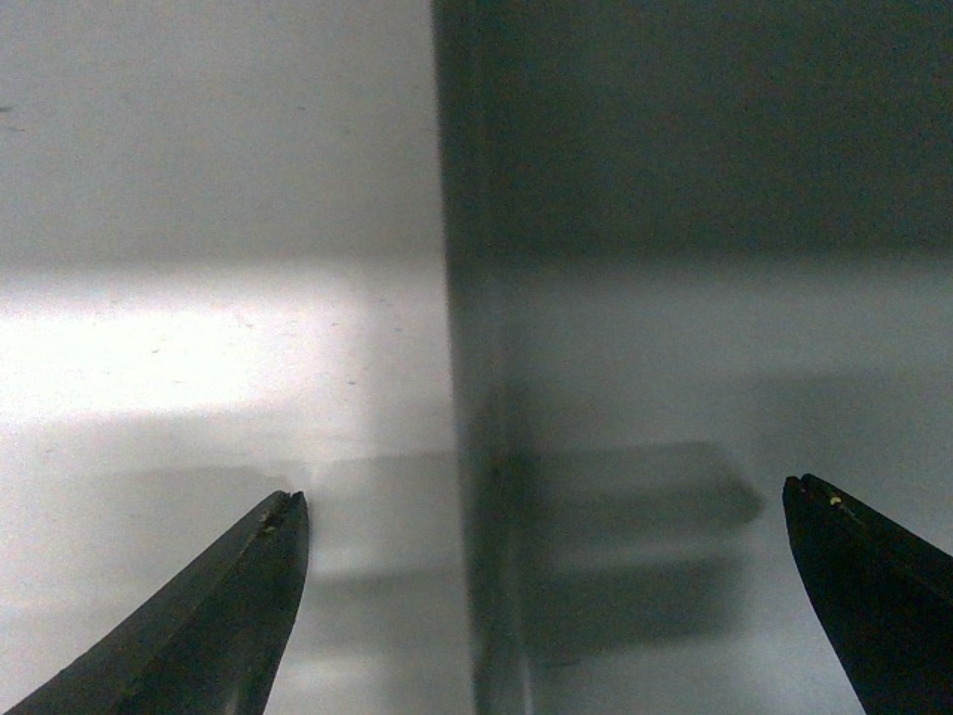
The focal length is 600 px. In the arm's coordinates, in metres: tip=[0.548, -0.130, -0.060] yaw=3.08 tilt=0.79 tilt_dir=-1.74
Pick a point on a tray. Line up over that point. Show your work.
Tray: at (700, 343)
Where the gripper would land: (535, 504)
Error right in the picture ≈ 0.031 m
Error up in the picture ≈ 0.029 m
Picture right, in the arm's axes = (cos(yaw), sin(yaw)) = (cos(3.08), sin(3.08)) = (-0.998, 0.062)
Picture up, in the arm's axes = (-sin(yaw), cos(yaw)) = (-0.062, -0.998)
Move = error right × picture right + error up × picture up = 0.031 × (-0.998, 0.062) + 0.029 × (-0.062, -0.998) = (-0.033, -0.027) m
Target = tip + move = (0.548, -0.130) + (-0.033, -0.027) = (0.515, -0.157) m
Distance to move = √((-0.033)² + (-0.027)²) = 0.043 m
Lined up to begin with (within 0.02 m)? 0.043 ≥ 0.02, so no
